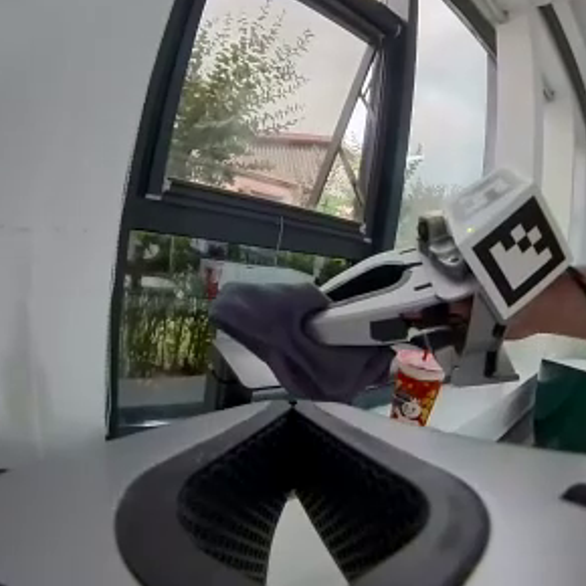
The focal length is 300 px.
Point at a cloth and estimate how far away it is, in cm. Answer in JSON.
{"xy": [277, 324], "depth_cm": 23.2}
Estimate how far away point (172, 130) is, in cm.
62.2
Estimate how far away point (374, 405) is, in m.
1.154
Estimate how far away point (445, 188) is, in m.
1.400
